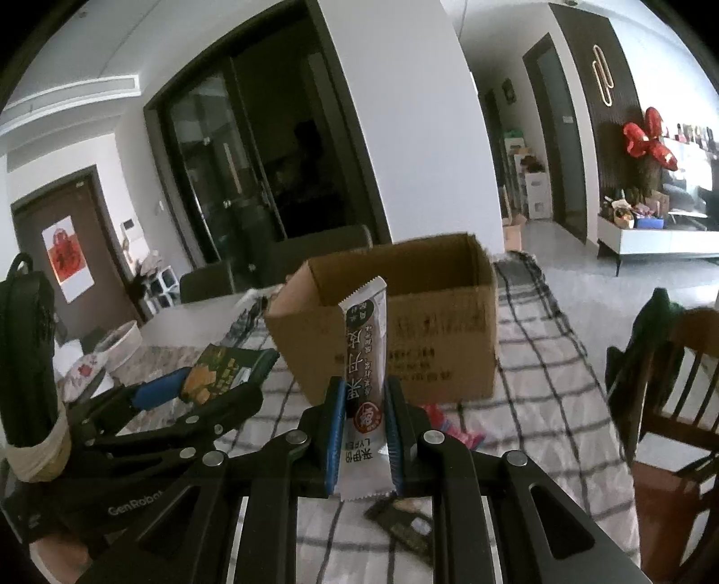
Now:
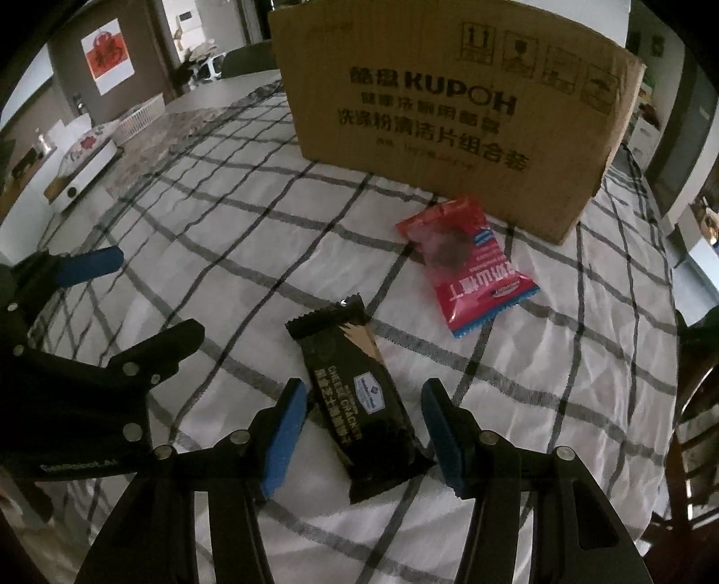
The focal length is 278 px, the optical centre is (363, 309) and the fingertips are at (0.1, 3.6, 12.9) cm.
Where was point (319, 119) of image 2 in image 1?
[316, 382]
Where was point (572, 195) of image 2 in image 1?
[484, 373]
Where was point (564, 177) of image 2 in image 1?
[475, 368]
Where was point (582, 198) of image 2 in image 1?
[491, 371]
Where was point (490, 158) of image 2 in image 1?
[431, 380]
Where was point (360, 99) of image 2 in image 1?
[343, 371]
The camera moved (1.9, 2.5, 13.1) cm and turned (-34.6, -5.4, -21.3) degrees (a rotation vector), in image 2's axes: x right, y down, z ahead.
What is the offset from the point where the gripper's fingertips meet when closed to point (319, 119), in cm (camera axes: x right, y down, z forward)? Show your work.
Match in image 1: (316, 382)
Lens distortion: too large to triangulate
Depth: about 17.7 cm
Right of the camera: about -3.5 cm
Down from the camera: about -14.8 cm
Offset = (right, down, depth) - fingertips = (-3.5, -14.8, 17.7) - (0.1, 3.6, 12.9) = (-3.6, -18.4, 4.8) cm
Between the fingers? no
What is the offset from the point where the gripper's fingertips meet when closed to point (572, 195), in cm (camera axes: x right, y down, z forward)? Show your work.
Match in image 1: (484, 373)
Lens distortion: too large to triangulate
Depth: about 12.1 cm
Right of the camera: about 12.5 cm
Down from the camera: about -6.8 cm
Offset = (right, down, depth) - fingertips = (12.5, -6.8, 12.1) - (0.1, 3.6, 12.9) = (12.4, -10.4, -0.8) cm
Between the fingers? no
